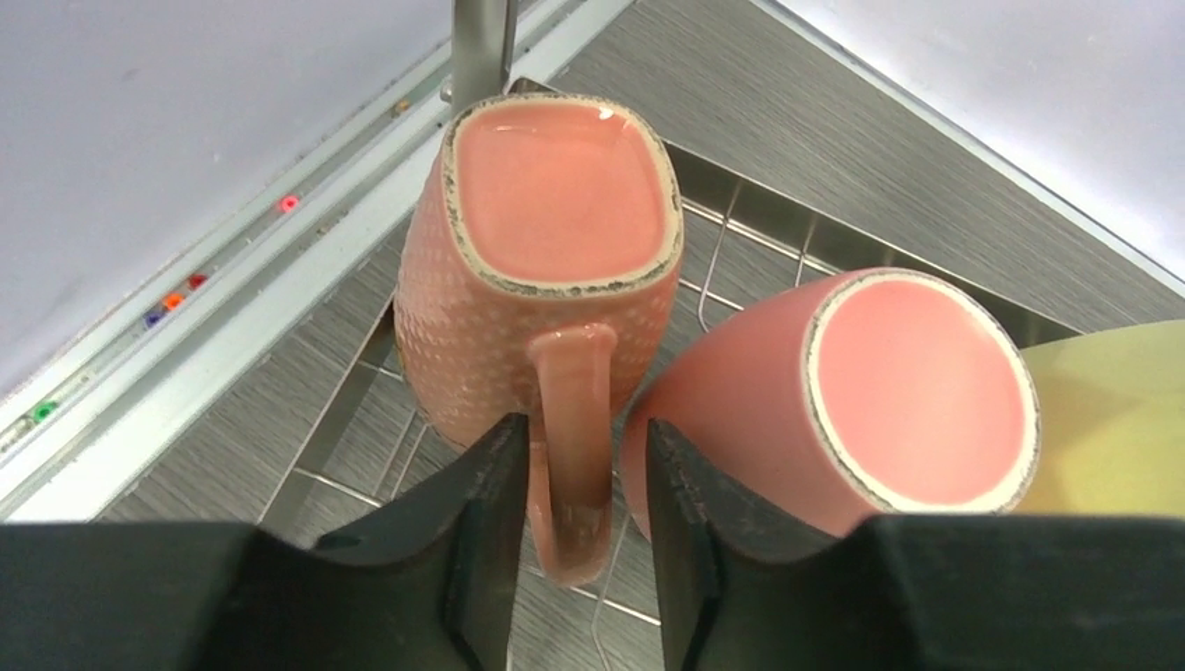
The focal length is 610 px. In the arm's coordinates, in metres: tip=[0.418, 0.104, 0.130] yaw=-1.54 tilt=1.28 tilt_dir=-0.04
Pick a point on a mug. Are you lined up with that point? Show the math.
Mug: at (545, 234)
Spot straight below the gripper: (582, 411)
Offset right in the image ≈ -0.016 m
Offset up in the image ≈ 0.022 m
Image right, in the arm's axes = (cos(yaw), sin(yaw)) = (cos(-1.54), sin(-1.54)) = (0.031, -1.000)
Image up, in the arm's axes = (-sin(yaw), cos(yaw)) = (1.000, 0.031)
Move = offset right × image right + offset up × image up = -0.016 × (0.031, -1.000) + 0.022 × (1.000, 0.031) = (0.022, 0.017) m
Target = tip + move = (0.418, 0.104) + (0.022, 0.017) = (0.440, 0.121) m
Length of the move = √(0.022² + 0.017²) = 0.028 m
Lined up (within 0.02 m)? 0.028 ≥ 0.02, so no
